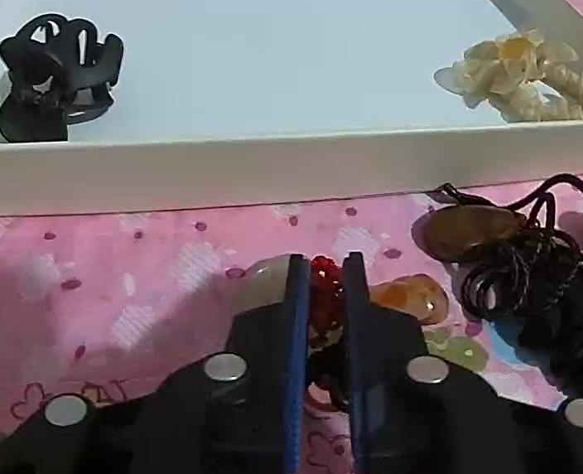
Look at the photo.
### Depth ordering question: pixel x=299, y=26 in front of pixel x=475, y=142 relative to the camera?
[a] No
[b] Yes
a

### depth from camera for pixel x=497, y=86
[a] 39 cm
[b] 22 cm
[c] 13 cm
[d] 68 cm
b

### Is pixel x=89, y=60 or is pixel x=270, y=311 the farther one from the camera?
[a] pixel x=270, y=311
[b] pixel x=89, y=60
b

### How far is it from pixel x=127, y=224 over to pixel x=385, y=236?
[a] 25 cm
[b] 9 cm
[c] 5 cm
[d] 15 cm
b

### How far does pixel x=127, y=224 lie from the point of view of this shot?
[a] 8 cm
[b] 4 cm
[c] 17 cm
c

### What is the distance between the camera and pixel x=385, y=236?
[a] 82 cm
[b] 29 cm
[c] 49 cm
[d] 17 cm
d

